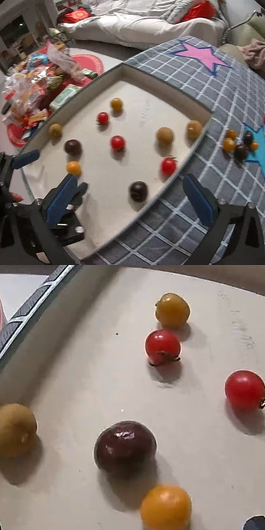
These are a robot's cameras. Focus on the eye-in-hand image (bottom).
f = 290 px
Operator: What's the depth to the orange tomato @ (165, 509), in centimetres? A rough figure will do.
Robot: Around 11 cm.
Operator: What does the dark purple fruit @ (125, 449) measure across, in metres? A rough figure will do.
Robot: I'd put it at 0.03 m.
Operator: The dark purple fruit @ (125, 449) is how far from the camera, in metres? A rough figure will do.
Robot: Maybe 0.12 m.
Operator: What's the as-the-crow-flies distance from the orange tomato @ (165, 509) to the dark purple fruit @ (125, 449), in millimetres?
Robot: 30 mm or so.
